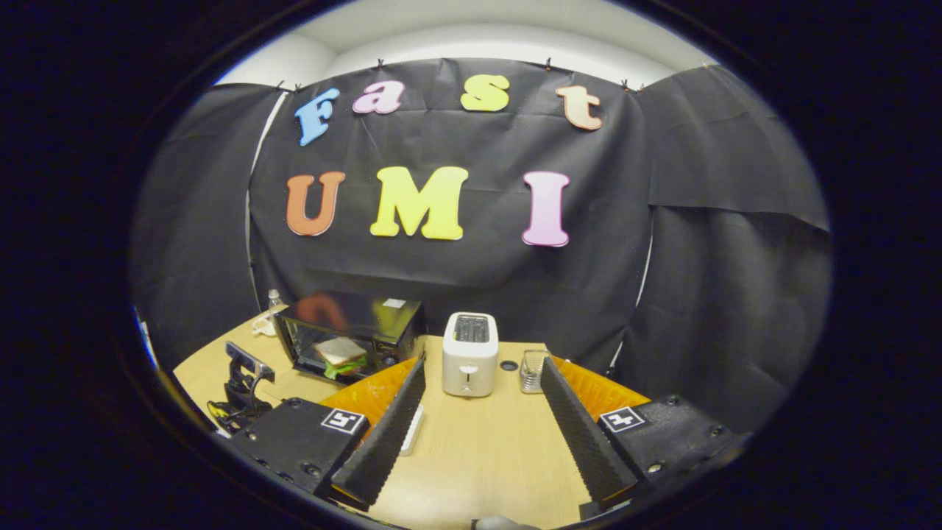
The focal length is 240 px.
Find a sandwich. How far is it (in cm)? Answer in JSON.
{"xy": [341, 354], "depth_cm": 49.9}
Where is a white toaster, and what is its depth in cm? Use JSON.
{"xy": [469, 344], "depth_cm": 49.1}
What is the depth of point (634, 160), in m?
0.693
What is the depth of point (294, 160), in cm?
72.8
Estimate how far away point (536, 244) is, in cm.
80.0
